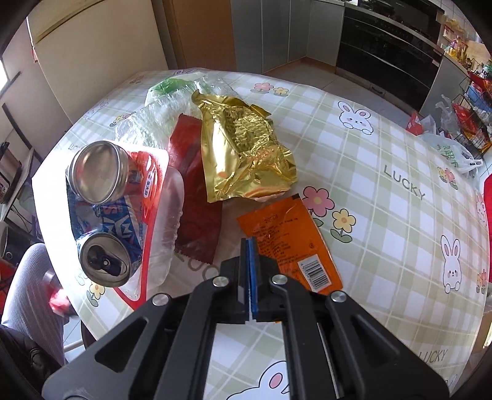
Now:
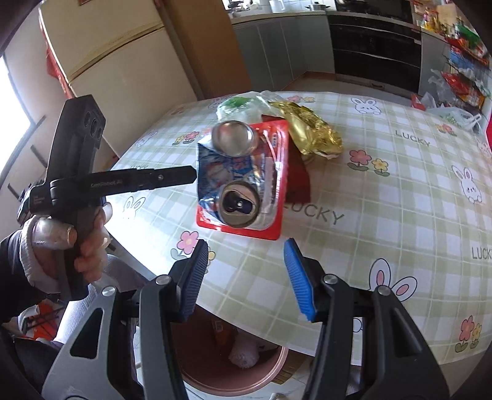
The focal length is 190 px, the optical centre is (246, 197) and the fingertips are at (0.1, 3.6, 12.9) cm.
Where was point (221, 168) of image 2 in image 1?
[90, 210]
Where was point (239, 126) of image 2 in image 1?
[104, 156]
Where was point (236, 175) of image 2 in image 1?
[106, 221]
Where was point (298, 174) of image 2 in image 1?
[200, 223]
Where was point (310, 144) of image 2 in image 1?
[229, 183]
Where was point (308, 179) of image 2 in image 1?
[218, 229]
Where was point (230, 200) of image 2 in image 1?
[95, 255]
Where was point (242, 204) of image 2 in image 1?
[109, 263]
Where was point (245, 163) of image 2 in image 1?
[118, 207]
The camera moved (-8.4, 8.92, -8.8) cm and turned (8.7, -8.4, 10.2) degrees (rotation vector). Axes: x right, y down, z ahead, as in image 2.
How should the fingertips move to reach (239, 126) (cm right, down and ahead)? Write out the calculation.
Same point in image 1: (104, 156)
Lens distortion: too large to triangulate
Estimated depth ≈ 21.6 cm
Right of the camera ≈ -0.9 cm
Down from the camera ≈ -8.5 cm
Offset = (right, down, depth) - fingertips = (-0.9, -8.5, 21.6) - (0.1, 3.6, 12.9) = (-1.0, -12.1, 8.7) cm
Is that point where the fingertips would close? no
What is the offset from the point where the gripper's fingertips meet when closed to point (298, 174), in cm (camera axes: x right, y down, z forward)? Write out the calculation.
Same point in image 1: (200, 223)
Lens distortion: small
With the camera's turn undone = (200, 223) rotated by (-8.7, 8.4, -10.2) degrees = (235, 258)
Parallax in y = 258 - 174 = 84 px
Pixels from centre = 258 - 197 = 61 px
Depth = (focal length × move down - pixels from centre × move ahead) / parallax = (190 × 8.92 - 61 × (-8.8)) / 84 = (1694.8 - (-536.8)) / 84 = 2231.6 / 84 = 26.6 cm
Right of the camera ≈ 7.5 cm
Down from the camera ≈ -3.2 cm
Offset = (right, down, depth) - fingertips = (7.5, -3.2, 26.6) - (0.1, 3.6, 12.9) = (7.4, -6.8, 13.7) cm
Is that point where the fingertips would close? no
